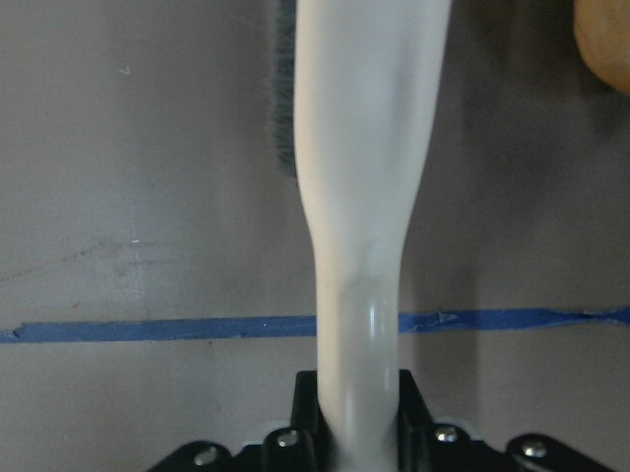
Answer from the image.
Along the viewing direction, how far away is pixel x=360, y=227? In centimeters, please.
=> About 12.1 cm.
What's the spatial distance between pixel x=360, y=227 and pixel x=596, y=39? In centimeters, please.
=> Around 12.0 cm, point to point.
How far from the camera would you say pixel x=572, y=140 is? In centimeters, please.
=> Maybe 19.7 cm.
